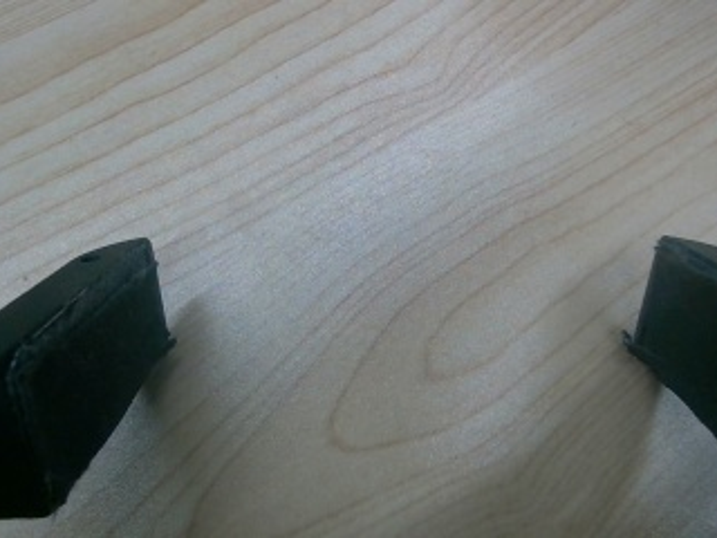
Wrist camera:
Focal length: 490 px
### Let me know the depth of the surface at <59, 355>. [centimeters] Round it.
Estimated at 6 cm.

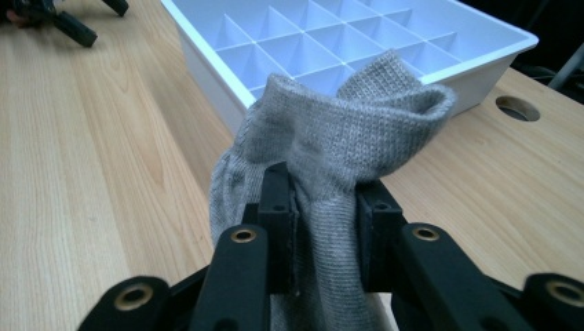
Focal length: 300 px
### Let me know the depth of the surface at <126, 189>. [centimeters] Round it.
Estimated at 24 cm.

